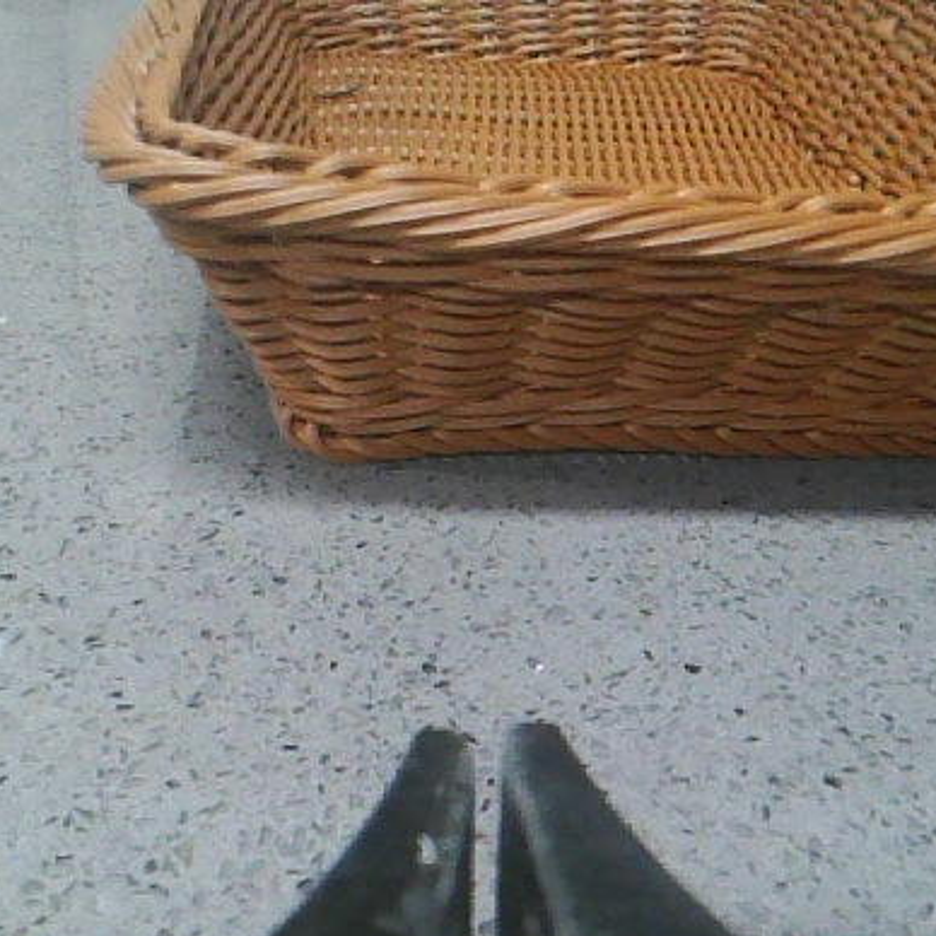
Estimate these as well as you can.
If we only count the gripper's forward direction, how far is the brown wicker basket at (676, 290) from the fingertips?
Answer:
~4.1 in
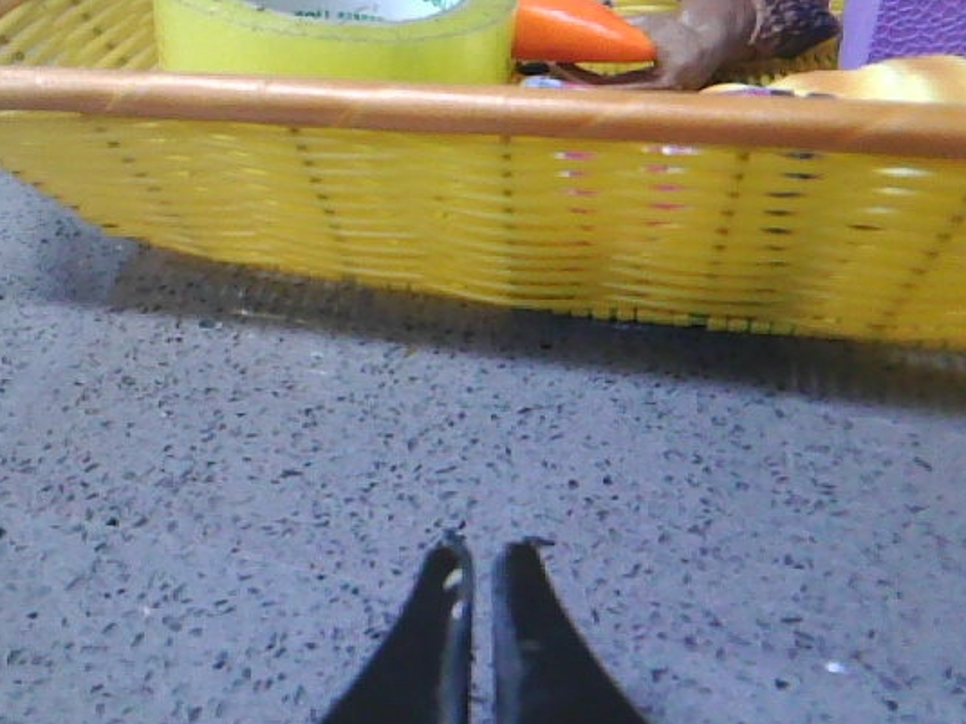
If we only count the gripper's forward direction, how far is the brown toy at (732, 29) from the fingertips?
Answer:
~10.3 in
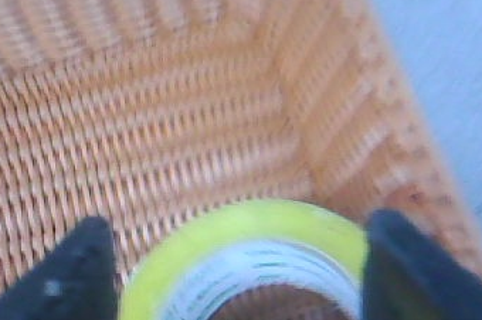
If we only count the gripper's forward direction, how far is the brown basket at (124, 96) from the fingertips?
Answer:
~9.0 in
